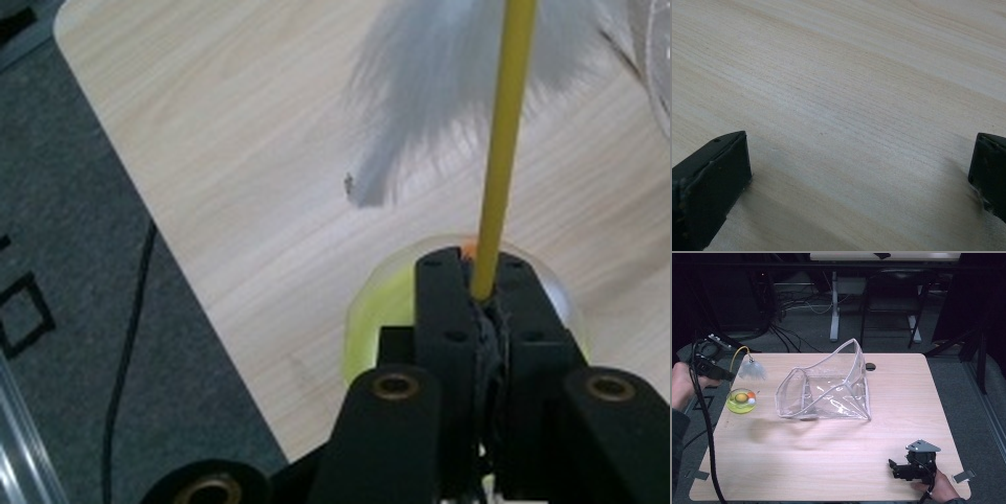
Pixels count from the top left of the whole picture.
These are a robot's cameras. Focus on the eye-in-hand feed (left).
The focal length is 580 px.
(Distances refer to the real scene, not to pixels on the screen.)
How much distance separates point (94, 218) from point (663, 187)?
1008 mm

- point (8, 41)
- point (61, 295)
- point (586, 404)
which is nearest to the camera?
point (586, 404)

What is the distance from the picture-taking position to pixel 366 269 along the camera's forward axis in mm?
327

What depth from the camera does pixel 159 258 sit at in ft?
3.452

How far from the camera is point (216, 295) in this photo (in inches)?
13.70

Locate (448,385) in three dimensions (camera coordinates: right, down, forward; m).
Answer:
(0.017, 0.020, 0.085)

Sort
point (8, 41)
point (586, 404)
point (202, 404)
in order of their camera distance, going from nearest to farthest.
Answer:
point (586, 404)
point (202, 404)
point (8, 41)

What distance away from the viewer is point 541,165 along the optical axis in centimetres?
31.1

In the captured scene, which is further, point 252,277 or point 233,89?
point 233,89

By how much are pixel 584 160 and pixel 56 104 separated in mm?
1096

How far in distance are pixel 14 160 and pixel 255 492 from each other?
1.259 meters

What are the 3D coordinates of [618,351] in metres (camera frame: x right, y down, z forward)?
(0.150, 0.053, 0.285)

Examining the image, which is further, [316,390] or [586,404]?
[316,390]

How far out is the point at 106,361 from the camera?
1049 mm

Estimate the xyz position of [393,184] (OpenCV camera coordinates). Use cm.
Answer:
(3.5, -3.9, 33.1)

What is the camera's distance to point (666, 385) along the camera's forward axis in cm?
27.6

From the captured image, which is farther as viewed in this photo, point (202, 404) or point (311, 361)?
point (202, 404)

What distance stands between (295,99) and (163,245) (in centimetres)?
75.6

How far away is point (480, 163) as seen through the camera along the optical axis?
320 mm

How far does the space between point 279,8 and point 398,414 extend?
0.347 meters

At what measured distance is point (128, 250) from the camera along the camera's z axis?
3.513 feet

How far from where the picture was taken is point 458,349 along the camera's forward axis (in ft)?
0.279

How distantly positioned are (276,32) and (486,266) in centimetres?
29.9
